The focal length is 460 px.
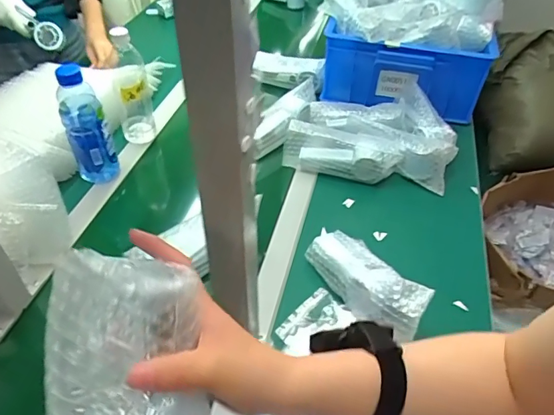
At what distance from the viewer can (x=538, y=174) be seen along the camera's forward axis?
1.37 meters

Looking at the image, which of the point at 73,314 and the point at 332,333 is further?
the point at 332,333

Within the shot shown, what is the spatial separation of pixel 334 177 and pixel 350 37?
289mm

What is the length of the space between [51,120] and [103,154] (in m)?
0.10

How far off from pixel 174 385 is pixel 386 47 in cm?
79.8

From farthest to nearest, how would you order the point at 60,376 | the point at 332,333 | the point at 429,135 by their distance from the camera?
1. the point at 429,135
2. the point at 332,333
3. the point at 60,376

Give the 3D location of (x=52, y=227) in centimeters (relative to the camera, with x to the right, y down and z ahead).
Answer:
(-33.4, 2.9, 68.3)

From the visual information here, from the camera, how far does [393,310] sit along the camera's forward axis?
57.2cm

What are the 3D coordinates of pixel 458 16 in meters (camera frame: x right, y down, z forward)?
(0.339, -0.357, 0.858)

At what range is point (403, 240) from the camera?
2.913ft

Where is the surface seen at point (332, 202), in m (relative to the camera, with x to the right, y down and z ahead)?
(0.106, -0.009, 0.868)

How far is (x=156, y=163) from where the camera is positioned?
0.98 meters

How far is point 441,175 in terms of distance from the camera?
2.710 ft

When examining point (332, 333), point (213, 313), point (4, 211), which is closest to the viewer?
point (213, 313)

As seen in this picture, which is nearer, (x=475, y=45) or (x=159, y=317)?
(x=159, y=317)

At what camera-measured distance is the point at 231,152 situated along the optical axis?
339mm

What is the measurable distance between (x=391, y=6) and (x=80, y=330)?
3.097 ft

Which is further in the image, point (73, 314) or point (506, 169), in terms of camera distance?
point (506, 169)

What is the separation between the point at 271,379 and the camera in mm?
302

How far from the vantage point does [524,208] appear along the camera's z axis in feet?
4.76

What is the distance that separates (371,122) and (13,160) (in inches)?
23.56

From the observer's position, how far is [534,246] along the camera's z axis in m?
1.38

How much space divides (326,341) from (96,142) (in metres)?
0.57
